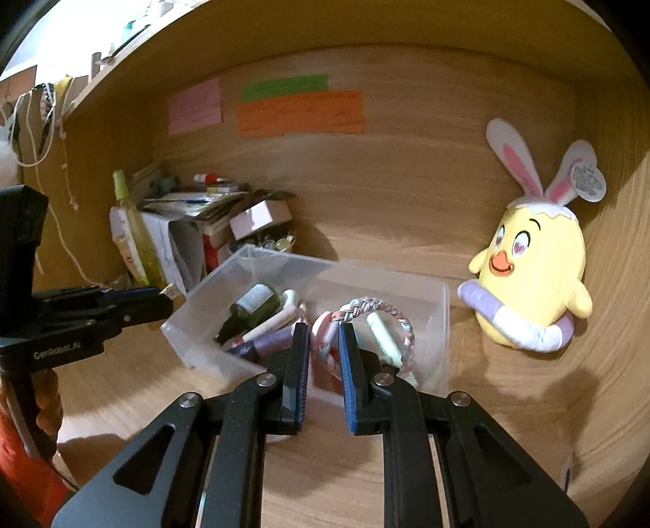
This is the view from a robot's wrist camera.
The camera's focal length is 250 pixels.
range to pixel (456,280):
0.369 m
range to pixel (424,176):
0.310 m
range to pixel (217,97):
0.332 m
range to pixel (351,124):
0.305 m
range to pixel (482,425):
0.053 m
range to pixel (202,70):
0.300 m
